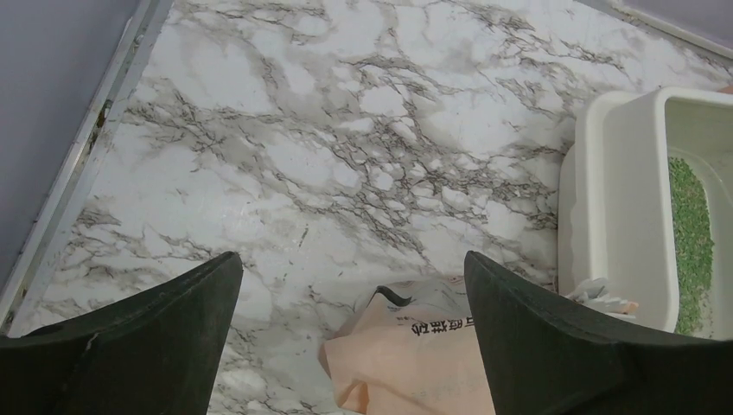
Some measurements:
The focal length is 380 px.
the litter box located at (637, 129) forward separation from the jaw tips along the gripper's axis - 21 cm
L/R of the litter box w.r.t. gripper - right
